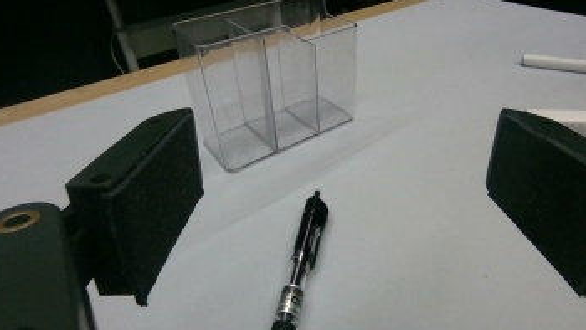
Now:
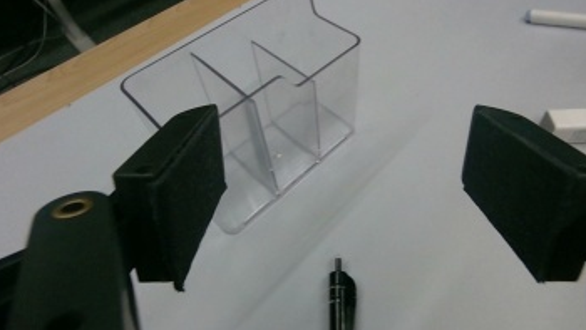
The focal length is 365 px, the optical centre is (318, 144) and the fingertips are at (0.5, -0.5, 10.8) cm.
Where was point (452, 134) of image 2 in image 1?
[442, 129]
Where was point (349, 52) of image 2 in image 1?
[347, 31]
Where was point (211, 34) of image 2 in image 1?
[244, 12]
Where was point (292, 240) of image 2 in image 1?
[281, 182]
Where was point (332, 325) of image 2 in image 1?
[299, 235]
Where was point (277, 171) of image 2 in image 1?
[279, 136]
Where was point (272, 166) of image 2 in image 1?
[275, 131]
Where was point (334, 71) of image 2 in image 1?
[332, 41]
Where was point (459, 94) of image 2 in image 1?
[452, 104]
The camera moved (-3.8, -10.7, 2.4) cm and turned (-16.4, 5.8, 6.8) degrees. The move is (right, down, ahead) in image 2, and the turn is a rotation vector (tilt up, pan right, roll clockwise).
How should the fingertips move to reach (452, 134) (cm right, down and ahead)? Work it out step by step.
In image 1: (442, 129)
Lens distortion: small
With the camera's turn undone = (442, 129) rotated by (16.4, -5.8, -6.8) degrees = (399, 9)
Parallax in y = 9 - 134 = -125 px
Pixels from centre = 9 - 144 = -135 px
Depth = (focal length · move down - pixels from centre · move ahead) / parallax = (365 · (-10.7) - (-135) · 2.4) / (-125) = (-3905.5 - (-324)) / (-125) = -3581.5 / (-125) = 28.7 cm
Right of the camera = (x - centre x) · depth / focal length = (452 - 318) · 28.7 / 365 = 10.5 cm
Down from the camera = (y - centre y) · depth / focal length = (134 - 144) · 28.7 / 365 = -0.8 cm
Offset = (right, down, depth) - fingertips = (10.5, -0.8, 28.7) - (0.5, -0.5, 10.8) = (10.0, -0.3, 17.9) cm
Would closing now pinch that exact spot? no
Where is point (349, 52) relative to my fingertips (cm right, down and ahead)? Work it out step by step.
In image 1: (347, 31)
Lens distortion: small
With the camera's turn undone = (347, 31) rotated by (16.4, -5.8, -6.8) degrees = (289, -99)
Parallax in y = -99 - 52 = -151 px
Pixels from centre = -99 - 144 = -243 px
Depth = (focal length · move down - pixels from centre · move ahead) / parallax = (365 · (-10.7) - (-243) · 2.4) / (-151) = (-3905.5 - (-583.2)) / (-151) = -3322.3 / (-151) = 22.0 cm
Right of the camera = (x - centre x) · depth / focal length = (349 - 318) · 22.0 / 365 = 1.9 cm
Down from the camera = (y - centre y) · depth / focal length = (52 - 144) · 22.0 / 365 = -5.5 cm
Offset = (right, down, depth) - fingertips = (1.9, -5.5, 22.0) - (0.5, -0.5, 10.8) = (1.4, -5.0, 11.2) cm
Would closing now pinch that exact spot? no
